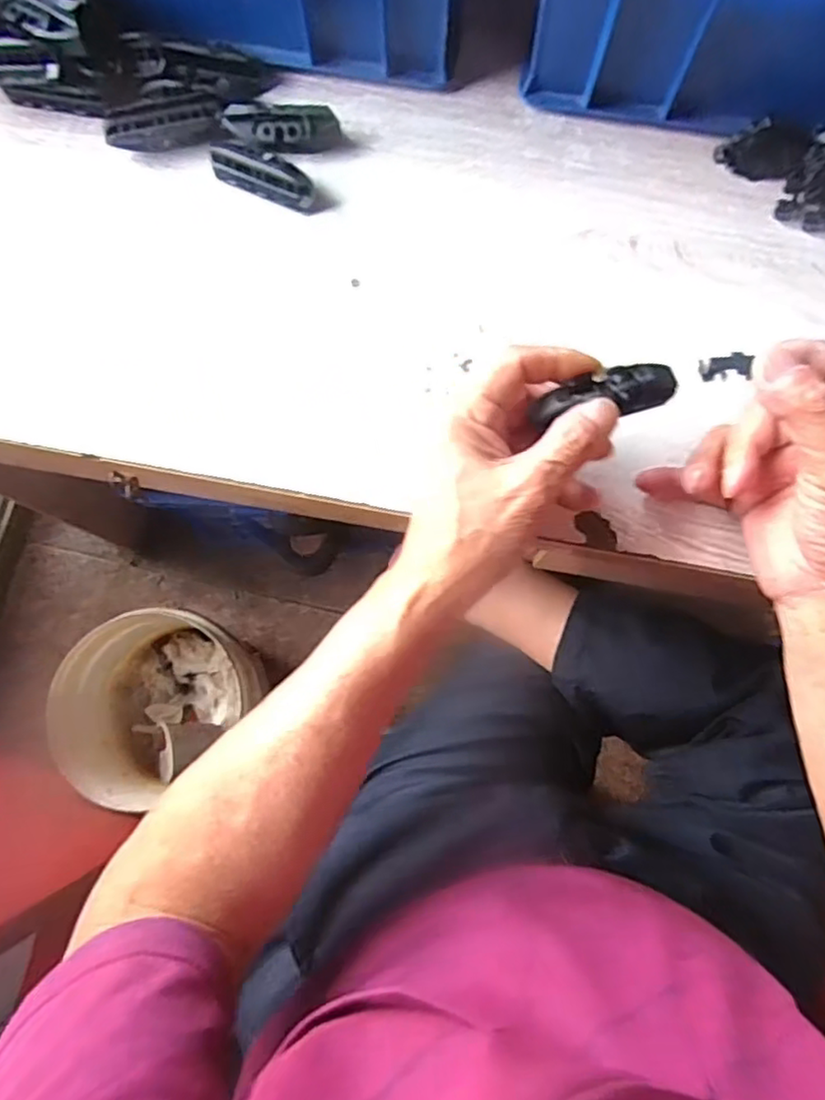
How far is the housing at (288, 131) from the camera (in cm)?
39.7
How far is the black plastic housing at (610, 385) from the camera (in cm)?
31.2
